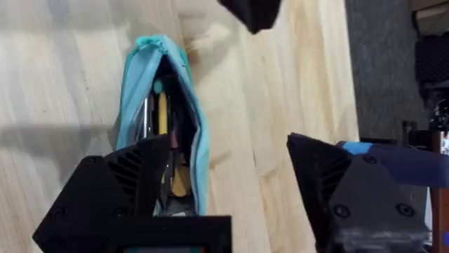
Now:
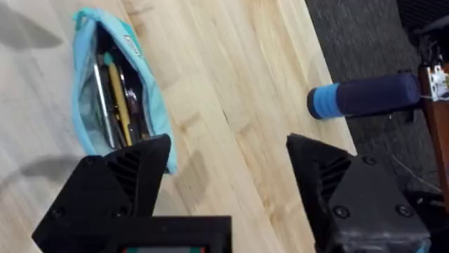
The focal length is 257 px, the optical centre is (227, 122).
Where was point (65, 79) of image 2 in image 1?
[109, 96]
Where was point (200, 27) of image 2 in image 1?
[248, 63]
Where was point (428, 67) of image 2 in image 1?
[442, 132]
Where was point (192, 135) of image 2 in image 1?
[219, 174]
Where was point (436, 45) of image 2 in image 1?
[443, 103]
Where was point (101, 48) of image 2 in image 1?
[155, 75]
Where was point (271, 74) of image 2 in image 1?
[305, 121]
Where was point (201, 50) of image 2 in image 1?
[245, 86]
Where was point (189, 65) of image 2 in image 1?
[231, 100]
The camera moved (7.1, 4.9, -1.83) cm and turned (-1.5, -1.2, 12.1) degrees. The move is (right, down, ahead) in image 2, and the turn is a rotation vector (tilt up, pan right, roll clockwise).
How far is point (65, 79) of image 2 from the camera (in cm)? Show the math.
Same point in image 1: (109, 96)
Lens distortion: small
With the camera's turn undone = (109, 96) rotated by (1.5, 1.2, -12.1) degrees = (112, 114)
Disparity in x = 112 - 65 = 47 px
Pixels from centre = 112 - 227 = -115 px
Depth = (focal length · move right - pixels from centre · move ahead) / disparity = (257 · 7.1 - (-115) · (-1.83)) / 47 = (1824.7 - 210.45) / 47 = 1614.25 / 47 = 34.3 cm
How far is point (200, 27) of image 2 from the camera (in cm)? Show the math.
Same point in image 1: (248, 63)
Lens distortion: small
With the camera's turn undone = (248, 63) rotated by (1.5, 1.2, -12.1) degrees = (240, 52)
Disparity in x = 240 - 200 = 40 px
Pixels from centre = 240 - 227 = 13 px
Depth = (focal length · move right - pixels from centre · move ahead) / disparity = (257 · 7.1 - 13 · (-1.83)) / 40 = (1824.7 - (-23.79)) / 40 = 1848.49 / 40 = 46.2 cm
